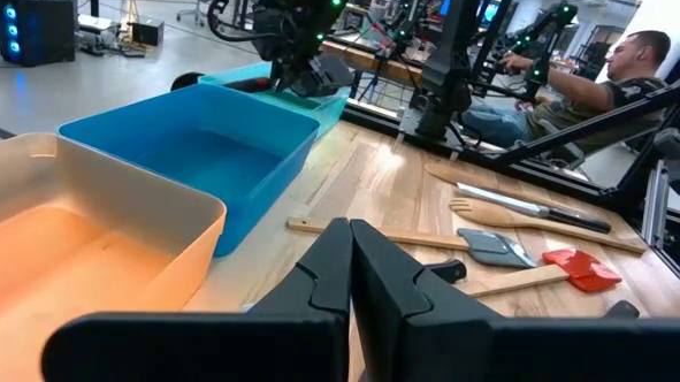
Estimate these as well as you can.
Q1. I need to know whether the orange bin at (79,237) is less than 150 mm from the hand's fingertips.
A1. No.

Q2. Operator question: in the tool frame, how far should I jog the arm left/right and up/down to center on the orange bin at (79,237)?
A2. Left: 205 mm / down: 95 mm.

